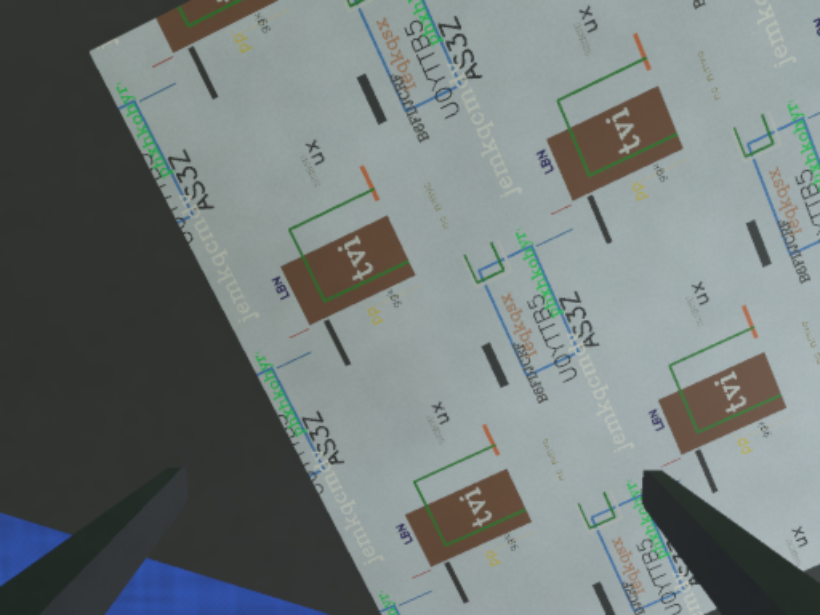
How far am I from the sheet of paper near 510,273, measured at the fingertips? Answer in centimeters. Leave out the unit.
6.3
Forward gap along the approach axis between gripper tips and pixel 534,436? Answer in centimeters. Leave out the unit.
4.1
What vertical offset, in the gripper frame, lies between pixel 351,242 and the gripper's approach axis? Answer in centimeters.
up: 4.7
Test item: indicate whether pixel 271,439 is located left or right of the gripper.
left
